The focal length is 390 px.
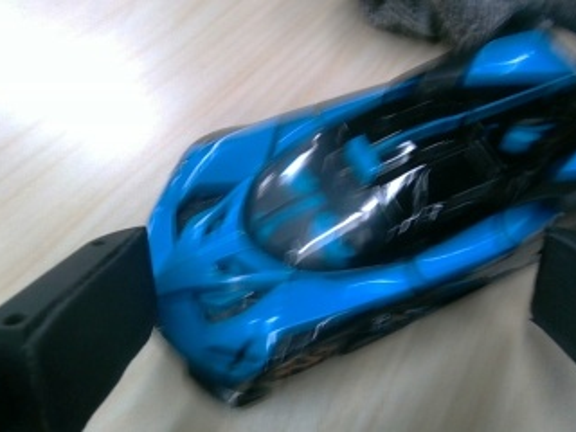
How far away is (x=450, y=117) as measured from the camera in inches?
3.77

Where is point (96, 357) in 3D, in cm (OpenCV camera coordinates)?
(-3.3, 2.4, 6.8)

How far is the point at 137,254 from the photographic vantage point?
8.1 cm

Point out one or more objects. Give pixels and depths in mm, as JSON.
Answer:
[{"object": "cloth", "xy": [465, 20], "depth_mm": 143}, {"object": "toy race car", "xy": [382, 206], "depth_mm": 92}]

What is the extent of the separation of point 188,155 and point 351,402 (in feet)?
0.26

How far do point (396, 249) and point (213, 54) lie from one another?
0.424ft

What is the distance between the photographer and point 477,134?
0.309 ft

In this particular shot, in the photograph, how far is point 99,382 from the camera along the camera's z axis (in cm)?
6.9

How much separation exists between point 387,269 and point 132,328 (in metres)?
0.06

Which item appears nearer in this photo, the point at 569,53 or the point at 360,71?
the point at 569,53

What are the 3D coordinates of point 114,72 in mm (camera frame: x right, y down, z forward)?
(-75, -62, 173)

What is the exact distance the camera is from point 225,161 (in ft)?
0.36

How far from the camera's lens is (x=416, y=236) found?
0.09m

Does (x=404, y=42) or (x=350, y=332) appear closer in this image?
(x=350, y=332)

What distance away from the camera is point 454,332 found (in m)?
0.10

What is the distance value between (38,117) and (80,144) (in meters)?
0.03

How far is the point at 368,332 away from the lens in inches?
3.74

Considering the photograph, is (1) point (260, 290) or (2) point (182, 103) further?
(2) point (182, 103)
